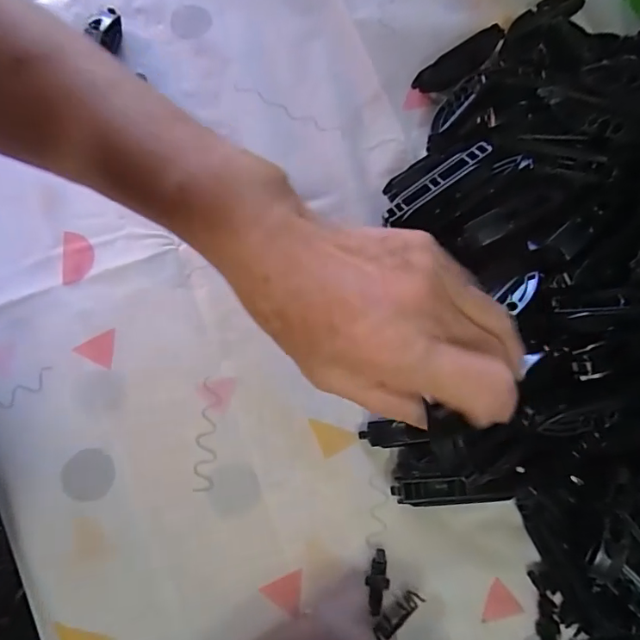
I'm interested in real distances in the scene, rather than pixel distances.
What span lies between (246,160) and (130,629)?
269 millimetres

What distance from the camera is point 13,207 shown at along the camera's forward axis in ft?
1.127

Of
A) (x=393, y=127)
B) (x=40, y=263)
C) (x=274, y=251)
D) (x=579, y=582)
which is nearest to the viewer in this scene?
(x=274, y=251)

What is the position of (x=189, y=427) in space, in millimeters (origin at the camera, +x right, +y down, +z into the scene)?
(-84, 69, 311)

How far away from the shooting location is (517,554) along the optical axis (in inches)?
11.78

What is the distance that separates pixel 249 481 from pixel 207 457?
0.031 m

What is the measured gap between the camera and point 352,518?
0.979ft

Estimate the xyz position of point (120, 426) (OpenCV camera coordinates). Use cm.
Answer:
(-12.8, 6.8, 30.8)

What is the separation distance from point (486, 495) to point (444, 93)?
0.285 meters

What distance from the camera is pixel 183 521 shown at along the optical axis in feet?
0.975

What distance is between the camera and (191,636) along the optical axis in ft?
0.909

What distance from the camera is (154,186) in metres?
0.206

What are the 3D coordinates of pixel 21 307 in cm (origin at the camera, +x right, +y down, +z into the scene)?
(-19.7, -0.8, 32.0)

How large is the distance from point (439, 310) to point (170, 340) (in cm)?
19.4

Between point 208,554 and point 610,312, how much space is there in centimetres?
27.4

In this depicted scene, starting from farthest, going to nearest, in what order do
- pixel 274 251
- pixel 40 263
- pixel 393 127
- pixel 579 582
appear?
pixel 393 127 → pixel 40 263 → pixel 579 582 → pixel 274 251

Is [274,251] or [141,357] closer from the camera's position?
[274,251]

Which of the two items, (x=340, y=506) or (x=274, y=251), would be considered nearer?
(x=274, y=251)

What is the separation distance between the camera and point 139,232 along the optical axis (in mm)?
339

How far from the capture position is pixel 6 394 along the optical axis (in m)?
0.306

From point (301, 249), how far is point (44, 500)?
0.229m

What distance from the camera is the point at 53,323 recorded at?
319mm

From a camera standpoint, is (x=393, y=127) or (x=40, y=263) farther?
(x=393, y=127)
